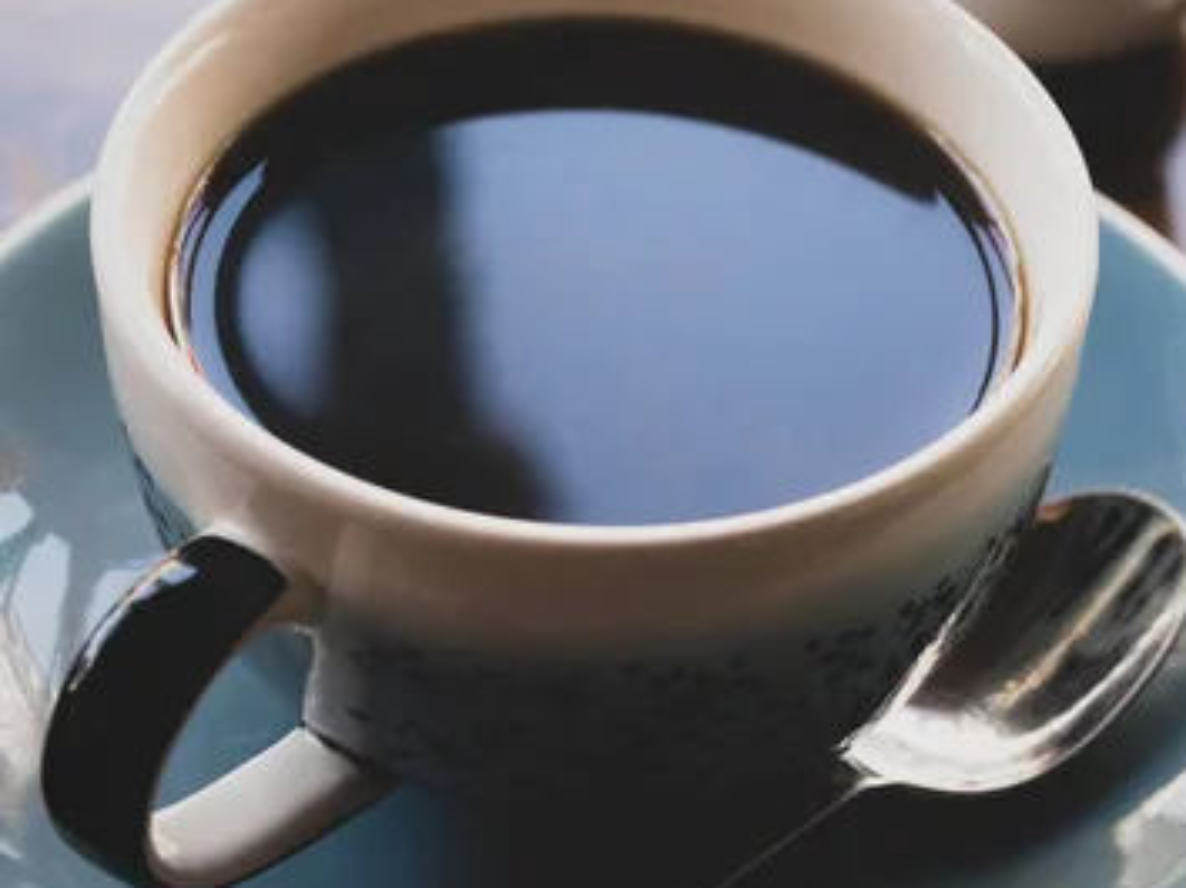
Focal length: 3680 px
Work out which of the cup rim at (504,527) and the black coffee at (594,273) is closer to the camera. Answer in JSON.
Answer:
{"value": "cup rim"}
Camera-to-white ceramic cup at (517,588) range? (Unit: millimetres) Roughly is fine. Answer in JSON.
Answer:
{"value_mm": 326}
In this picture, how far from the camera is the point at (464,765)? (Unit: millimetres) Roughly is fine. Answer in JSON.
Answer:
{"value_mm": 344}
